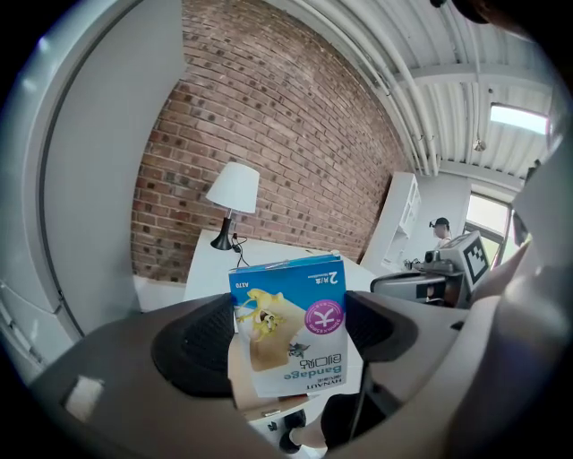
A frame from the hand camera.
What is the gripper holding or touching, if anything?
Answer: A box of bandages.
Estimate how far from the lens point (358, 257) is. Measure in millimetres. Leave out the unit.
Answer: 1683
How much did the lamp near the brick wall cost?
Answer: The price of the lamp cannot be determined from the photo.
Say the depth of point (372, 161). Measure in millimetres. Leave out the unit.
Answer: 1252
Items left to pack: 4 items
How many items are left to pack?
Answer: 4 items.
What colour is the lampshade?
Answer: The lampshade is white.
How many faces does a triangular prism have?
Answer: A triangular prism has five faces.
